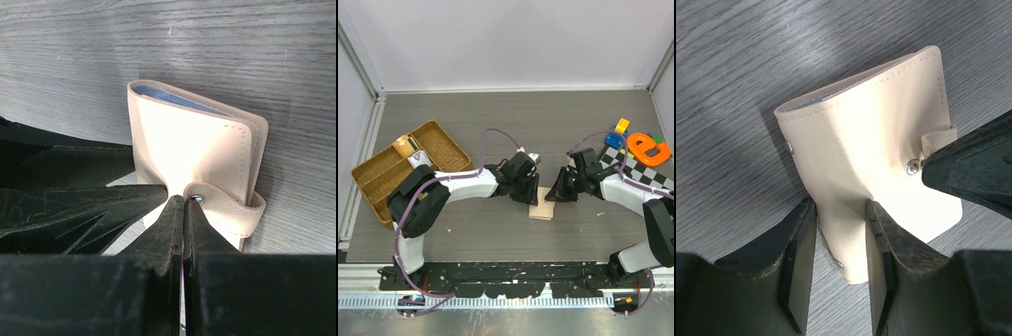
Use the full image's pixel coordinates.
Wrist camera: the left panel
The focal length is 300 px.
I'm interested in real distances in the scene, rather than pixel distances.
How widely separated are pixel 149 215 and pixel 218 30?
0.124 metres

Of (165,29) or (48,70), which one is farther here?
(48,70)

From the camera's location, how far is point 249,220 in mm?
146

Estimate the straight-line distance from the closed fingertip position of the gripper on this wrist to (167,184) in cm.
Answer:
2.8

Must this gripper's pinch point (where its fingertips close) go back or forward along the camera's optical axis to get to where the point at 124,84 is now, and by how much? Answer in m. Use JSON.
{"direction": "forward", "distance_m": 0.034}

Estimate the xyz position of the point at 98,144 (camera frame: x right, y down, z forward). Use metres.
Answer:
(-0.040, -0.014, 0.178)

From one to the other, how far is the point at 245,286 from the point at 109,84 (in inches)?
7.05

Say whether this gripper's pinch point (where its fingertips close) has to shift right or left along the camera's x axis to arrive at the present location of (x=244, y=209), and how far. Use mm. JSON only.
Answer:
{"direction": "right", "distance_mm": 28}

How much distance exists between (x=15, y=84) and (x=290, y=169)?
0.256 m

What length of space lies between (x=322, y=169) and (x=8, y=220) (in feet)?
0.418

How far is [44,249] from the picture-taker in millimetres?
157

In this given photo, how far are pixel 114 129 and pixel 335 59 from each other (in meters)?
0.148

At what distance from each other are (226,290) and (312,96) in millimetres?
103

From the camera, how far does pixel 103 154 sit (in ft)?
0.576

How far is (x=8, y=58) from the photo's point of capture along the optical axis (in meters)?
0.268

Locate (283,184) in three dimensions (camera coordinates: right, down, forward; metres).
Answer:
(0.055, 0.008, 0.140)

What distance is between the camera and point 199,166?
149 mm

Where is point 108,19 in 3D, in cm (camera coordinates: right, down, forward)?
(-3.2, -8.0, 16.6)

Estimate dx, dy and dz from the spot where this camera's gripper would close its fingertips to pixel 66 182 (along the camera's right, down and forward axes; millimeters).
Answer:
(-67, -9, 30)

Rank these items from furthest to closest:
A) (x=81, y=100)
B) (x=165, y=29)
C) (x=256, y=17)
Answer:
(x=81, y=100), (x=165, y=29), (x=256, y=17)

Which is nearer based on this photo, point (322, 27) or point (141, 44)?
point (322, 27)

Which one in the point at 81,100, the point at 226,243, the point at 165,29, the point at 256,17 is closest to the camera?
the point at 226,243

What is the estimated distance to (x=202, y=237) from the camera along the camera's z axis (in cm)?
9.1

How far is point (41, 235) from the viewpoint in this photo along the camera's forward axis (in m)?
0.150

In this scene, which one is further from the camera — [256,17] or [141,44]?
[141,44]

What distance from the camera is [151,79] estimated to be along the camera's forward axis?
0.528ft

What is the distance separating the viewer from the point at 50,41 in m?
0.213
